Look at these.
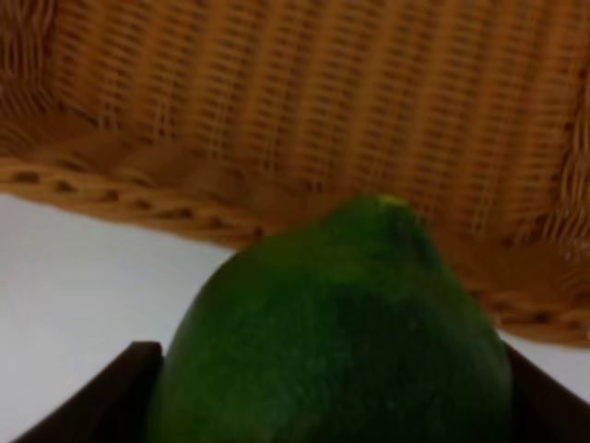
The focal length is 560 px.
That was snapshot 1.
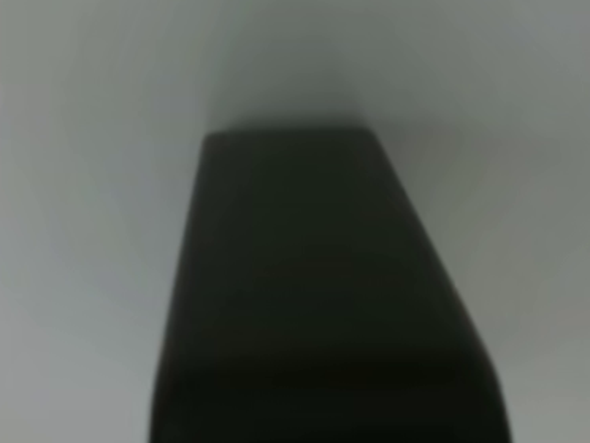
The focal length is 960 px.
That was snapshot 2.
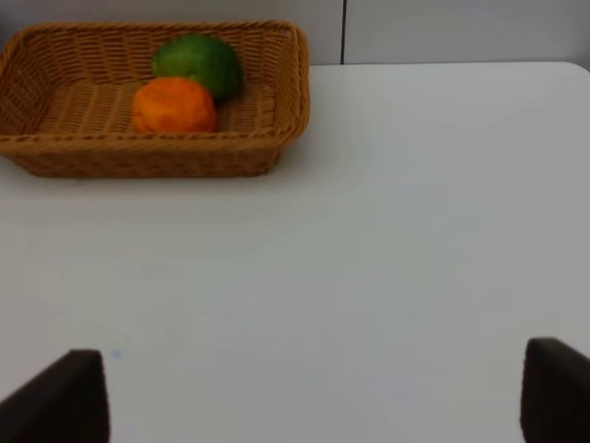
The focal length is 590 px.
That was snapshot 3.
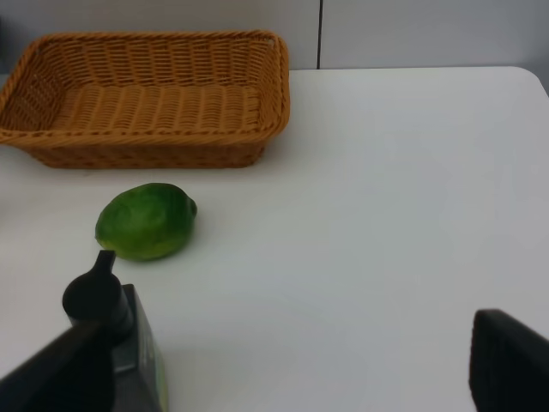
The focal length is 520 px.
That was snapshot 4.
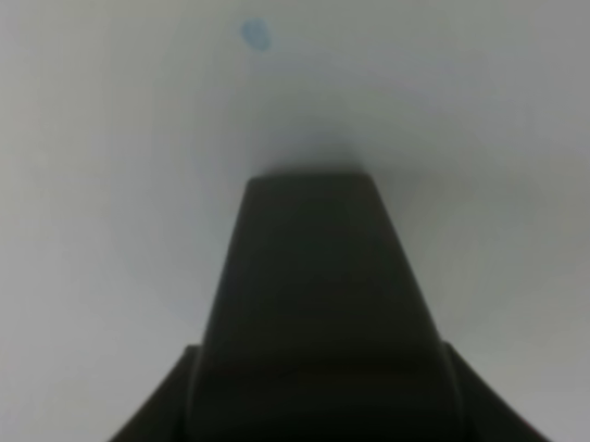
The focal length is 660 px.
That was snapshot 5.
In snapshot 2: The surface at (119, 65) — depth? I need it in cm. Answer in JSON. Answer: {"result_cm": 19.4}
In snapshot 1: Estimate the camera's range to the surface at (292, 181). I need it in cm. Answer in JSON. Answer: {"result_cm": 26.5}
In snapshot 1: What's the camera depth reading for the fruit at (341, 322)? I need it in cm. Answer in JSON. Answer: {"result_cm": 9.0}
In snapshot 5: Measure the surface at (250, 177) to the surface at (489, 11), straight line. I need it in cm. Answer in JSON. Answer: {"result_cm": 7.9}
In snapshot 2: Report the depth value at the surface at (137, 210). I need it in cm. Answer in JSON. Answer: {"result_cm": 20.4}
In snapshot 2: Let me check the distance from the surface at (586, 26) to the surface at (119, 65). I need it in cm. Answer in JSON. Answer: {"result_cm": 9.8}
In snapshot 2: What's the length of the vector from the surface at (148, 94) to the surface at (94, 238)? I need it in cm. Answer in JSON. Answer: {"result_cm": 3.3}
